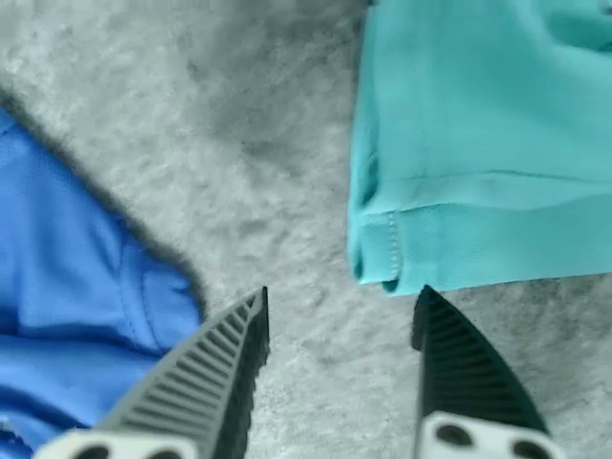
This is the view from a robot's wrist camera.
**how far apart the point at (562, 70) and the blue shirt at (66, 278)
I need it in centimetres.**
It comes to 18 centimetres.

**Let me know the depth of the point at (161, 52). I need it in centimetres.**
Roughly 14 centimetres.

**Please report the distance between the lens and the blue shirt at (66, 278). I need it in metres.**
Looks like 0.15 metres.

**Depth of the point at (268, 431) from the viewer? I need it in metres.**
Around 0.22 metres.

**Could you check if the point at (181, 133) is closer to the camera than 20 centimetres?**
Yes.

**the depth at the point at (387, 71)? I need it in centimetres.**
Approximately 14 centimetres.

